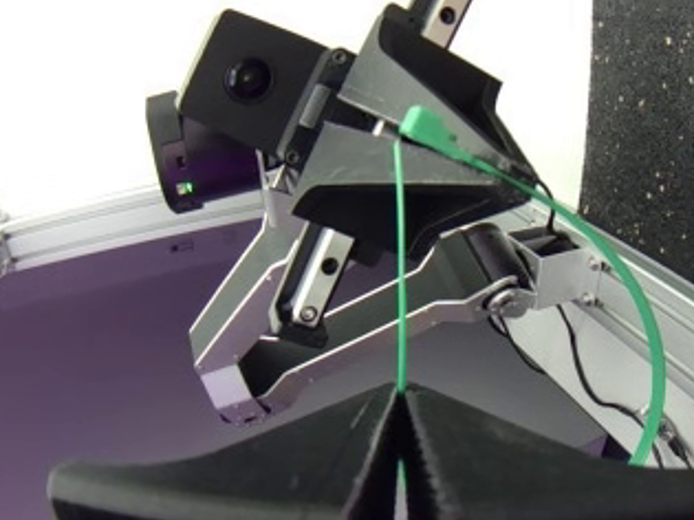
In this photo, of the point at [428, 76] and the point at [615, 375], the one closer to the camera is the point at [428, 76].
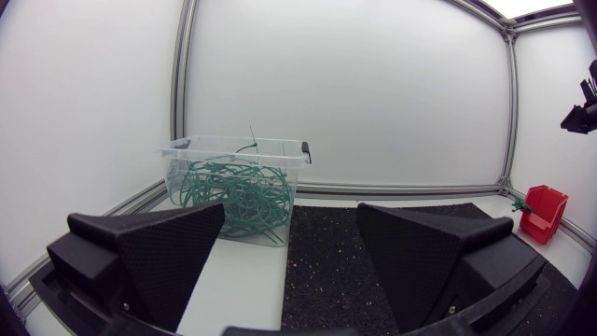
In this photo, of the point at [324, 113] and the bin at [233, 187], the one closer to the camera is the bin at [233, 187].
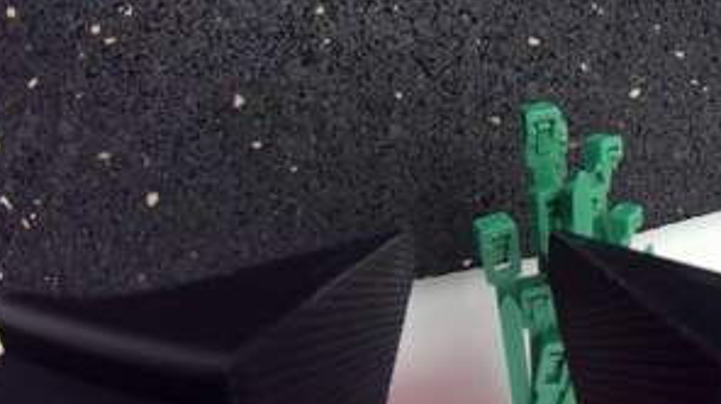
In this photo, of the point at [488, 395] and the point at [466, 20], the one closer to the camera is the point at [466, 20].
